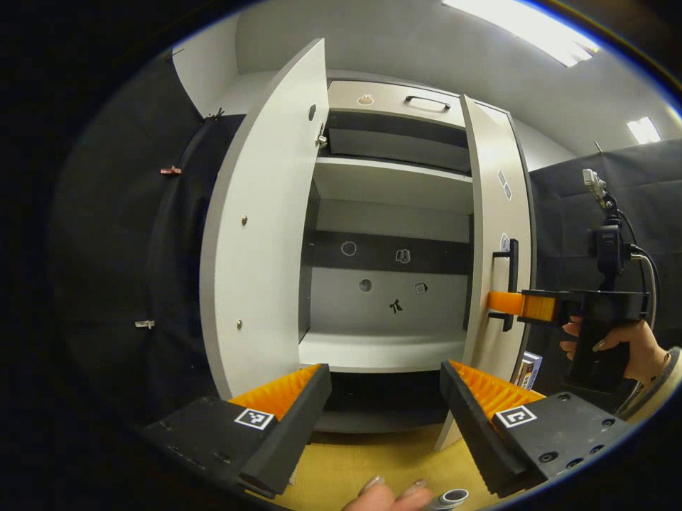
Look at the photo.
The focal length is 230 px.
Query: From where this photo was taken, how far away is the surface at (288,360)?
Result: 0.326 meters
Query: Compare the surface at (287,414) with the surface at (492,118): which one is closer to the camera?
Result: The surface at (287,414)
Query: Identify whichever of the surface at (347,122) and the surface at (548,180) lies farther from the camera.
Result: The surface at (548,180)
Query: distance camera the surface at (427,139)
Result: 0.510 meters
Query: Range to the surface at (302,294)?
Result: 0.561 meters
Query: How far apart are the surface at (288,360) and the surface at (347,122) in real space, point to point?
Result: 0.603 meters
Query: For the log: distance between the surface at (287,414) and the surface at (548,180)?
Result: 1.610 meters
